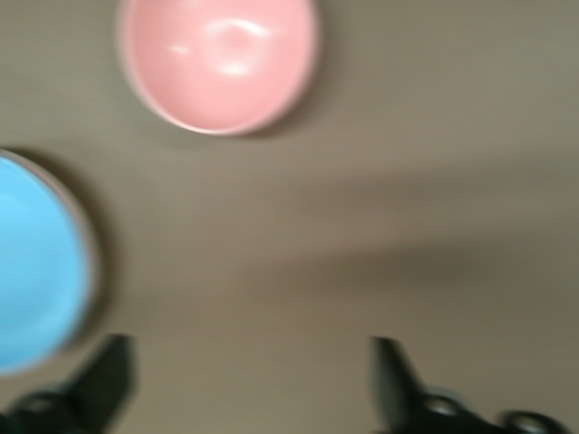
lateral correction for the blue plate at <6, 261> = 9.3 inches left
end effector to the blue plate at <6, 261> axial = 8.0 inches
